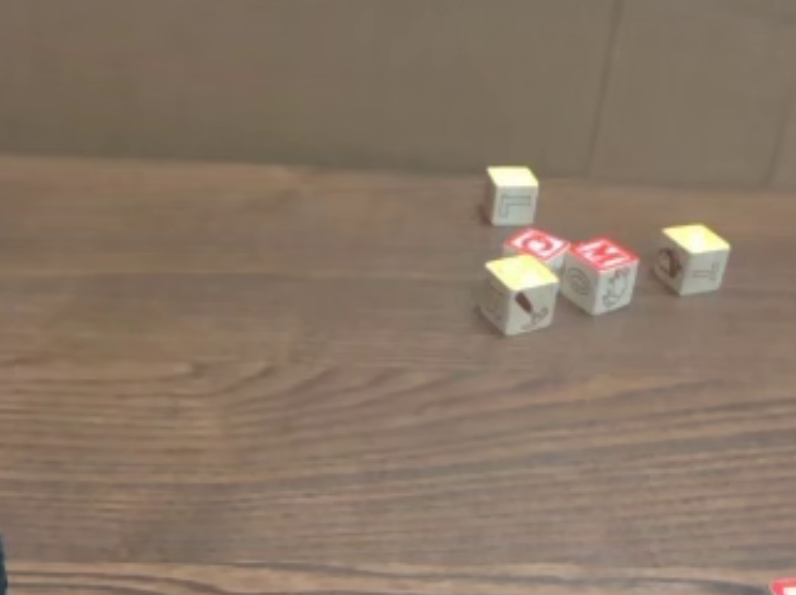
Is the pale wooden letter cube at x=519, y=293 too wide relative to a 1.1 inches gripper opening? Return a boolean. true
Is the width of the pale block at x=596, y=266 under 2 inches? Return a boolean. true
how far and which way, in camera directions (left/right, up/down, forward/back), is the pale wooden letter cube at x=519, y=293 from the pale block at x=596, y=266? 1.8 inches to the left / 0.6 inches down / 0.9 inches back
